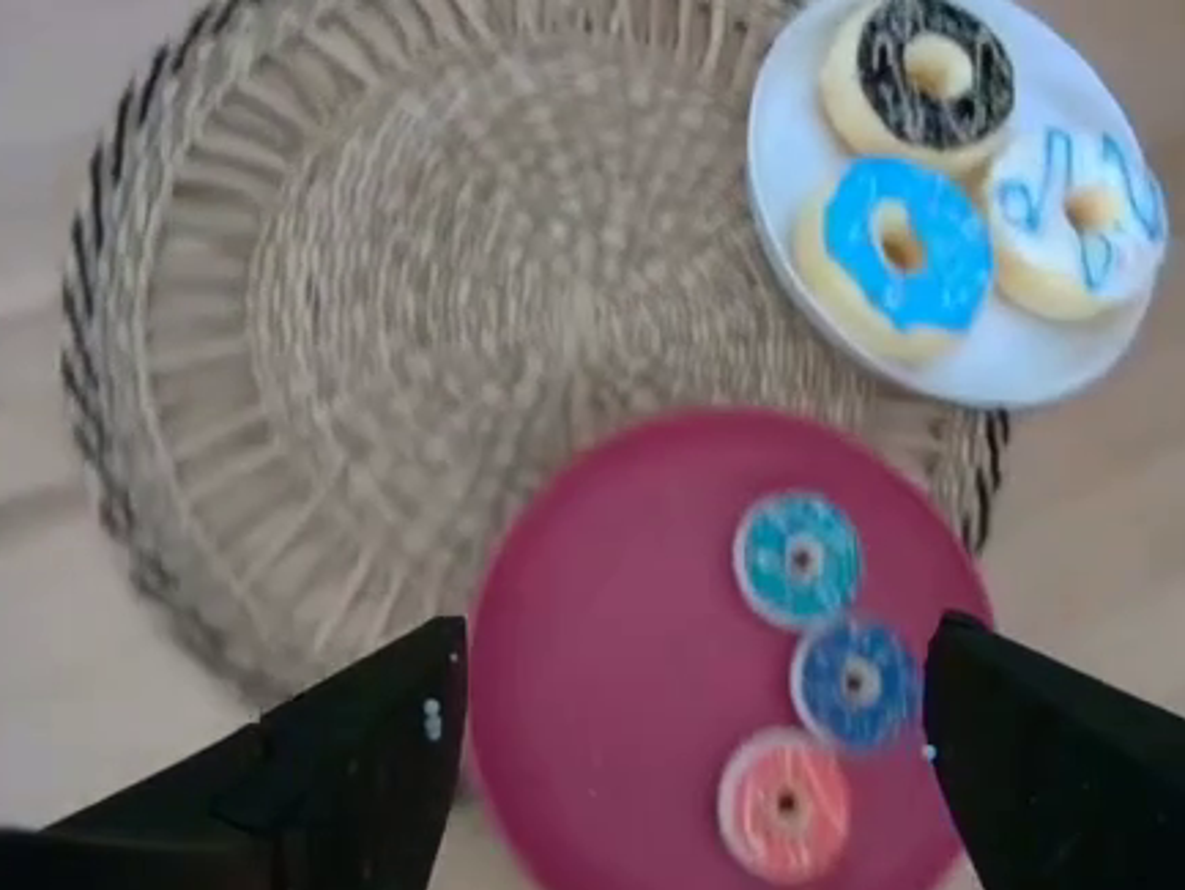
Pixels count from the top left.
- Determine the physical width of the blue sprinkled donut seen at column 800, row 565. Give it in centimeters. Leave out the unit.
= 4.7
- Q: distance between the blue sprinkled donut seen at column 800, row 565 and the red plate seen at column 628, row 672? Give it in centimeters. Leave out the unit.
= 7.5
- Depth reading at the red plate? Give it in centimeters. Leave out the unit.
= 31.7
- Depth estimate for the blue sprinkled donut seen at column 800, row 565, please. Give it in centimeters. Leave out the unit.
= 32.7
